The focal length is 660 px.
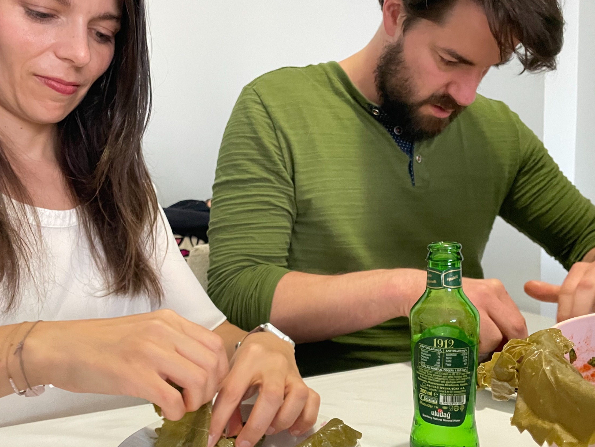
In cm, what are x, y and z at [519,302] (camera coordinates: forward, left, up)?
(326, -109, -39)

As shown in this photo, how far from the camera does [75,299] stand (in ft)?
3.92

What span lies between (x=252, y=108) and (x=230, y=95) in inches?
60.3

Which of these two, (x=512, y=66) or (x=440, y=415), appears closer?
(x=440, y=415)

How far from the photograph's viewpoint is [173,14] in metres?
2.85

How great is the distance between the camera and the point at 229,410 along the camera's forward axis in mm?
755

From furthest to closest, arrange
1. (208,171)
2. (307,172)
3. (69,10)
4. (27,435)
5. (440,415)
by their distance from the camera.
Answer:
1. (208,171)
2. (307,172)
3. (69,10)
4. (27,435)
5. (440,415)

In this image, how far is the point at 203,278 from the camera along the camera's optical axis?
2384 mm

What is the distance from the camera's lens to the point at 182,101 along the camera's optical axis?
9.53ft

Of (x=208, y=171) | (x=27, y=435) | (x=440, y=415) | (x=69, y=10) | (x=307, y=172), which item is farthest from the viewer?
(x=208, y=171)

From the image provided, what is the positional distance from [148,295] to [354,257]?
0.48 m

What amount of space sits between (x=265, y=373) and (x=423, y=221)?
0.85 m

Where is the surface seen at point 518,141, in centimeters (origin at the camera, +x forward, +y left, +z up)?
(172, -57, 21)

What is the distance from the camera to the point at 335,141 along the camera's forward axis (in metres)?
1.52

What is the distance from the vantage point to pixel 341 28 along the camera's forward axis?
316 centimetres

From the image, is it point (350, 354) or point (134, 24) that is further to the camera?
point (350, 354)

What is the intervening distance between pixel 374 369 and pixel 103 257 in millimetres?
542

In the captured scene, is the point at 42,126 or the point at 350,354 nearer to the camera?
the point at 42,126

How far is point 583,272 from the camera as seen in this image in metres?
1.14

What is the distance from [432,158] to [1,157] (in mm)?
954

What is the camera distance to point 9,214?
112 cm

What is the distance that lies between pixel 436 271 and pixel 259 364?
27 cm

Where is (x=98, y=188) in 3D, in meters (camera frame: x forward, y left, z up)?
(1.24, 0.38, 0.07)
